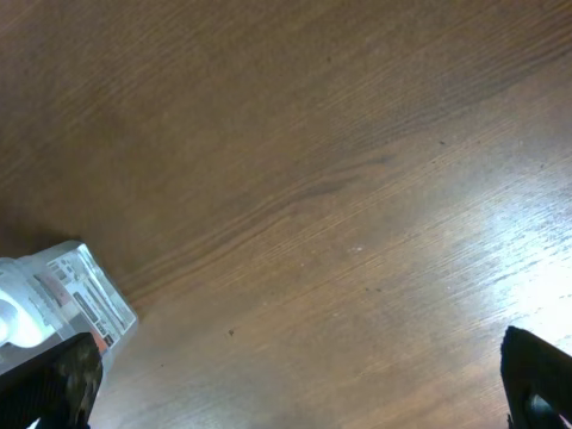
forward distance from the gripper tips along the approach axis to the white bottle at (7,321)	0.152 m
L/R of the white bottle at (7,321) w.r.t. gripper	left
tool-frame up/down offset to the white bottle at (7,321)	0.120 m down
